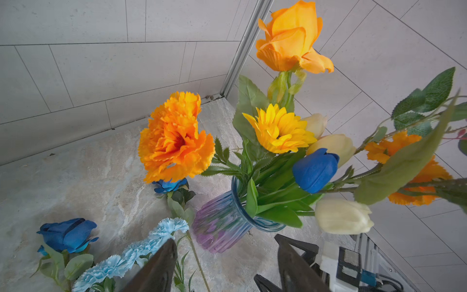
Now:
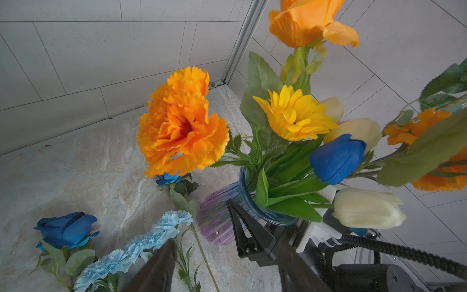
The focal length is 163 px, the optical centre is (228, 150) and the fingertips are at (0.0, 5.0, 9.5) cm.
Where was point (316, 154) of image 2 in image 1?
[297, 165]
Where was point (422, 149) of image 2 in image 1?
[390, 171]
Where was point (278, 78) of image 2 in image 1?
[265, 97]
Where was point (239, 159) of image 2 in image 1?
[230, 169]
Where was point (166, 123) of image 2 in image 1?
[163, 138]
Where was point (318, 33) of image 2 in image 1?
[296, 61]
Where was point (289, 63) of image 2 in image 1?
[274, 85]
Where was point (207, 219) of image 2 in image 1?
[202, 227]
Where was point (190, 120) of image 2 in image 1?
[182, 135]
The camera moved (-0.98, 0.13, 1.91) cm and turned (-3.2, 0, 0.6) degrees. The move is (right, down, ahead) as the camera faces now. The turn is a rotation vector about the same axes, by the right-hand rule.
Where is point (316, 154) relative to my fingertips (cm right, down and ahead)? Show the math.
Same point in image 1: (297, 165)
Lens distortion: small
Corrected for the turn = (297, 165) rotated by (3.2, 0, -0.6) degrees = (297, 155)
Disparity in x = 297 - 316 = -19 px
Pixels from centre = 297 - 228 = 69 px
Depth = (focal length * move right - pixels from centre * move ahead) / disparity = (163 * (-0.98) - 69 * 1.91) / (-19) = (-159.74 - 131.79) / (-19) = -291.53 / (-19) = 15.3 cm
Right of the camera = (x - centre x) * depth / focal length = (316 - 228) * 15.3 / 163 = 8.3 cm
Down from the camera = (y - centre y) * depth / focal length = (154 - 150) * 15.3 / 163 = 0.4 cm
From the fingertips = (right, down, depth) - fingertips = (8.3, 0.4, 15.3) - (0.0, 5.0, 9.5) = (8.3, -4.6, 5.8) cm
Between the fingers? no
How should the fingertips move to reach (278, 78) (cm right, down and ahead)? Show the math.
Same point in image 1: (265, 97)
Lens distortion: small
Corrected for the turn = (265, 97) rotated by (3.2, 0, -0.6) degrees = (265, 86)
Disparity in x = 265 - 278 = -13 px
Pixels from centre = 265 - 228 = 37 px
Depth = (focal length * move right - pixels from centre * move ahead) / disparity = (163 * (-0.98) - 37 * 1.91) / (-13) = (-159.74 - 70.67) / (-13) = -230.41 / (-13) = 17.7 cm
Right of the camera ~ 5.5 cm
Down from the camera ~ -7.4 cm
From the fingertips = (right, down, depth) - fingertips = (5.5, -7.4, 17.7) - (0.0, 5.0, 9.5) = (5.5, -12.4, 8.2) cm
Between the fingers? no
